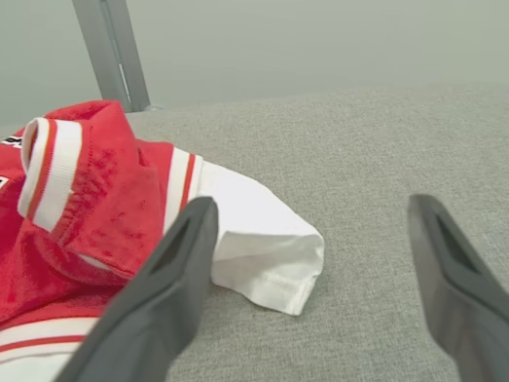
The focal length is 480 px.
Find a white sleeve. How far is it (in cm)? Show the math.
Pixel: (268, 253)
Opposite edges: (225, 287), (272, 193)
Size in pixels = √((272 − 225)² + (287 − 193)²) = 105 px
Real size ≈ 5.6 cm
Depth = focal length × real size / size in pixels = 480 × 5.6 / 105 = 25.6 cm
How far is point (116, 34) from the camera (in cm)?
73.6
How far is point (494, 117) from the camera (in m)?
0.430
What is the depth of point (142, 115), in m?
0.471
